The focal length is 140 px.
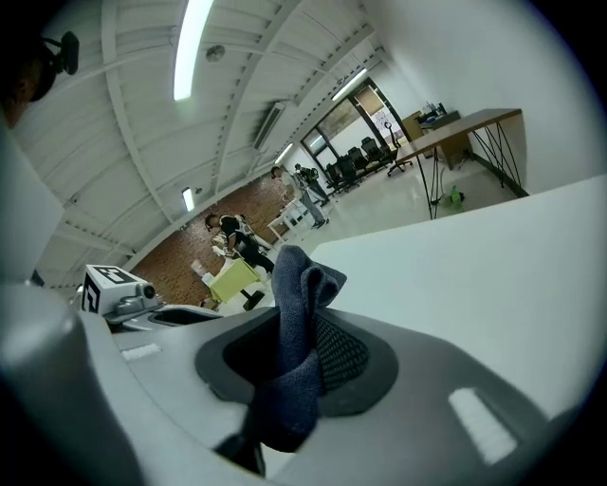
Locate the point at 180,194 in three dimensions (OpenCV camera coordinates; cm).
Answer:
(-316.2, -119.2, 304.2)

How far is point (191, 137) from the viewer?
1841mm

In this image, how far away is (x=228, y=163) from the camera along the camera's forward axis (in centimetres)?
363.4

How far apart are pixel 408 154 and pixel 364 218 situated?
61.20 inches

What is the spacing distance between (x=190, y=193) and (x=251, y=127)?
2.145 metres

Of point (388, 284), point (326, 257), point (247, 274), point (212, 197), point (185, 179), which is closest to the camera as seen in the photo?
point (388, 284)

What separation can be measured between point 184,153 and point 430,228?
11.405 feet

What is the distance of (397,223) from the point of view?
161.6 centimetres

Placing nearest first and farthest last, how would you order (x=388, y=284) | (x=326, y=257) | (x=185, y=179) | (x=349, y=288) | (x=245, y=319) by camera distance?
(x=245, y=319) → (x=388, y=284) → (x=349, y=288) → (x=326, y=257) → (x=185, y=179)

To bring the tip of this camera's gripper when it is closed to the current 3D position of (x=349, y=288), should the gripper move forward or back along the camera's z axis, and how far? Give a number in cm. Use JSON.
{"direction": "forward", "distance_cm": 14.8}

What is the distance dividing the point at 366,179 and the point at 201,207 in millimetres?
5415

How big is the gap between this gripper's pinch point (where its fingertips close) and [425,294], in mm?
174

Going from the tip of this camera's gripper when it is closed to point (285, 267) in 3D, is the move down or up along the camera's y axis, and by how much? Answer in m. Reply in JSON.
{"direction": "up", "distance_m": 0.031}

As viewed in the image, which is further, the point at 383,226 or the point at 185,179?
the point at 185,179

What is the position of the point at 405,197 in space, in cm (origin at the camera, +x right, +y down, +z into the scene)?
(162.2, -64.4, 190.1)

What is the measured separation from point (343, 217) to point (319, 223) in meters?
0.744

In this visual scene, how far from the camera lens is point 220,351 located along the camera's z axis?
0.197 ft

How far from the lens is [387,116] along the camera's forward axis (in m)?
3.056

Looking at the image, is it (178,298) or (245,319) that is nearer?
(245,319)

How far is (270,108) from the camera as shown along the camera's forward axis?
104.04 inches

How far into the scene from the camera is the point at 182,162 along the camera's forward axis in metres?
2.226

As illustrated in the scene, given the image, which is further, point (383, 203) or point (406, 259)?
point (383, 203)

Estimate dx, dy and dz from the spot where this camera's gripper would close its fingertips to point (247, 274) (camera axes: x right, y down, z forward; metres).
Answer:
(-0.826, 0.495, 2.007)

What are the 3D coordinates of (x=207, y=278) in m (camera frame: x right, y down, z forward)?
(-2.728, 1.143, 3.686)

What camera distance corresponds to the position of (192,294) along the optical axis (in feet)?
11.757

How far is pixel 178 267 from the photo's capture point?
11.557 ft

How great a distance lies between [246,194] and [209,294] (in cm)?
368.5
